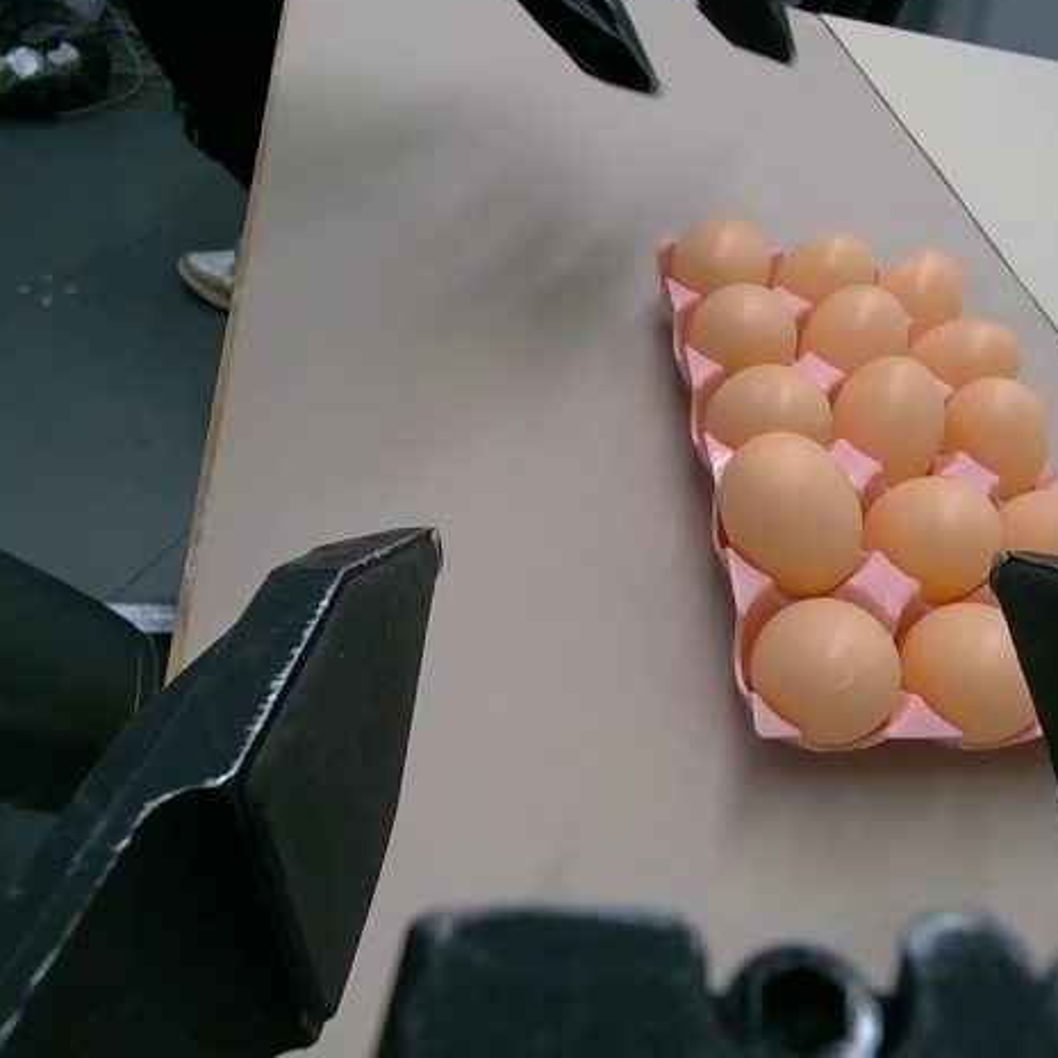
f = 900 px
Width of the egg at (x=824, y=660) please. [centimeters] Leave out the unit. 3.9
